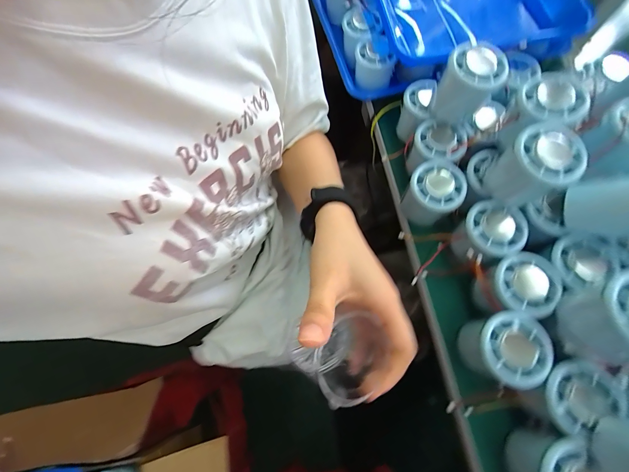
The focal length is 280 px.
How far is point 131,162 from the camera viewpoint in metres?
0.169

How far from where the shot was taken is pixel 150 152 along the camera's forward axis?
0.177 metres

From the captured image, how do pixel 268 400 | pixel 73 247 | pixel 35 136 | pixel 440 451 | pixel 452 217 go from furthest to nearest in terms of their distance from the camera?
pixel 268 400 → pixel 440 451 → pixel 452 217 → pixel 73 247 → pixel 35 136

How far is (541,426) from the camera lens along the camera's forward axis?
0.249 m

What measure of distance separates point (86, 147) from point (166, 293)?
0.368 feet

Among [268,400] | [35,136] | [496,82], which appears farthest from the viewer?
[268,400]

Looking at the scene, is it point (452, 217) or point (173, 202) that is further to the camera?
point (452, 217)

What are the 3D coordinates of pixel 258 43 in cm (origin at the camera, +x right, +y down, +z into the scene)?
(-4.7, -16.2, 23.4)

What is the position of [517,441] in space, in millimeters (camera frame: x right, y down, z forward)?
(188, 190, 257)

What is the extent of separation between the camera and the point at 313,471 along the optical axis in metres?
0.825

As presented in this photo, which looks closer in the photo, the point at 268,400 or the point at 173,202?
the point at 173,202

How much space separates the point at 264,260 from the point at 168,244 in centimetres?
19.2

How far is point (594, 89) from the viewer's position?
32.6cm

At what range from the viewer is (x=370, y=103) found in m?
0.418

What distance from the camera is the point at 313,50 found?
0.312 metres

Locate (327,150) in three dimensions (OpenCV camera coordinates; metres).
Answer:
(0.017, -0.108, 0.353)

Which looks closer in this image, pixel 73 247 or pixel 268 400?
pixel 73 247

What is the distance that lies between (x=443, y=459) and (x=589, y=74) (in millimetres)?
882

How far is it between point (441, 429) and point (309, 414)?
0.399m

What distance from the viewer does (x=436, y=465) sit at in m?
0.739

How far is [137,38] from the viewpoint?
15.6 cm

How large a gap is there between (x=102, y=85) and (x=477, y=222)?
1.031ft

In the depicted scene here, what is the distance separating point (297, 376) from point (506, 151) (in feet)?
3.078
